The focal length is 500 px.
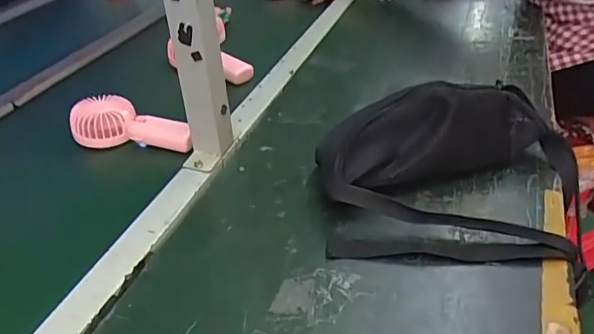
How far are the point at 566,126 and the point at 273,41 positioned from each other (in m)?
0.709

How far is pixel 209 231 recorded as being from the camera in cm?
53.5

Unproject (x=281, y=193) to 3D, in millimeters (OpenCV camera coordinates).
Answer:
(-18, 31, 585)

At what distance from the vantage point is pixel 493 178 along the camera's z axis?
0.582 m

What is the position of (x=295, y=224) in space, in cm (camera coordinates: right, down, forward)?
(-0.2, 6.2, 53.8)

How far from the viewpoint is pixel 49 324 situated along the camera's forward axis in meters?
0.425

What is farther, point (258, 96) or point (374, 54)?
point (374, 54)

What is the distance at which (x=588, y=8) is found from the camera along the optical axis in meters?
0.945

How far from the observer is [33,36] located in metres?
1.303

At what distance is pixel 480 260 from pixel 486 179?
0.445ft

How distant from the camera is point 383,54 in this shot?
37.60 inches

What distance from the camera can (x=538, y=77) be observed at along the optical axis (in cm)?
78.7

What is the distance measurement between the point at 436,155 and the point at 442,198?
2.11 inches

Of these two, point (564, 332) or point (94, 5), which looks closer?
point (564, 332)

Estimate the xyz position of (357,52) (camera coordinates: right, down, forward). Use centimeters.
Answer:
(10.8, -20.6, 89.7)

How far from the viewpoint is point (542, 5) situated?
3.332 ft

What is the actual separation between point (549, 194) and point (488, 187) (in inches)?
2.48

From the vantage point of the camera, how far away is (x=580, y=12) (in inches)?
37.77

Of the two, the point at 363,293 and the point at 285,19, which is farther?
the point at 285,19

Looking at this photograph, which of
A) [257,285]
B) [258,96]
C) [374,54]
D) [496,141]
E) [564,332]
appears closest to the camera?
[564,332]

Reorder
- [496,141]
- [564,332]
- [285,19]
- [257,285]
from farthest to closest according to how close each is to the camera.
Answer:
[285,19]
[496,141]
[257,285]
[564,332]

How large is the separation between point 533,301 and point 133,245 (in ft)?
1.270

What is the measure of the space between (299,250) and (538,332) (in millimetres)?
224
